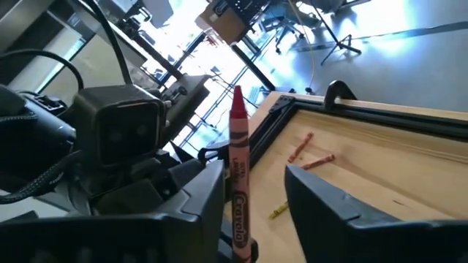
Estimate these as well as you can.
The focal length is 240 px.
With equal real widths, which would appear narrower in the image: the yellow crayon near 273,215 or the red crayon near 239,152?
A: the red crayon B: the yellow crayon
B
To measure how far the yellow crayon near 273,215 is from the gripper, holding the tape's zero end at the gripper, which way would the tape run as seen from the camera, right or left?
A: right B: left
A
